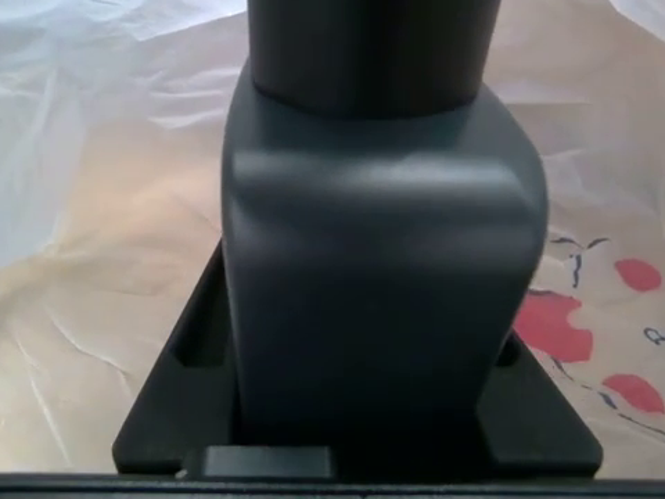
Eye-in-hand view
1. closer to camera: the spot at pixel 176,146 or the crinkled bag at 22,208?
crinkled bag at 22,208
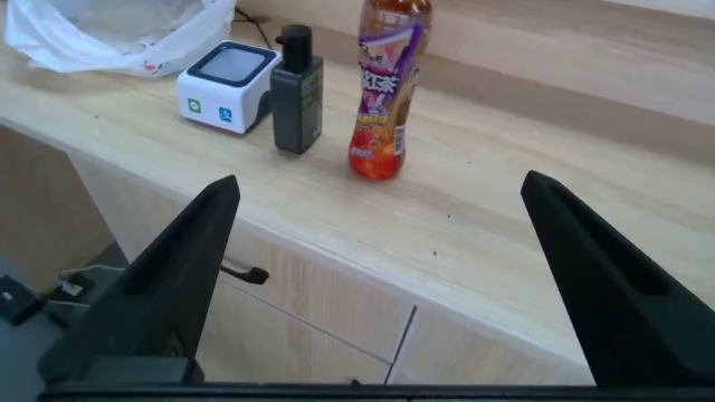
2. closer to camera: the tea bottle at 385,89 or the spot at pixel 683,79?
tea bottle at 385,89
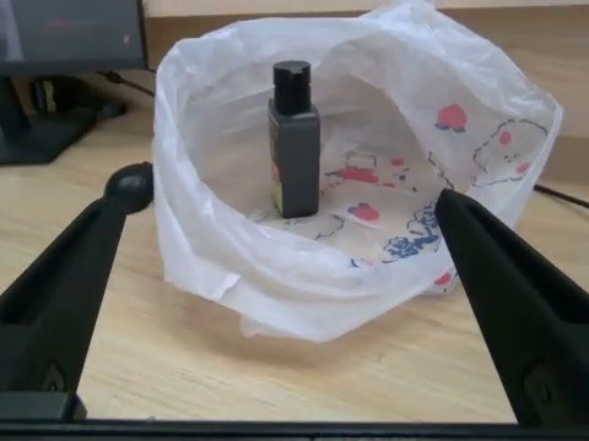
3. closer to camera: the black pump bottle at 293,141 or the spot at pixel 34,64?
black pump bottle at 293,141
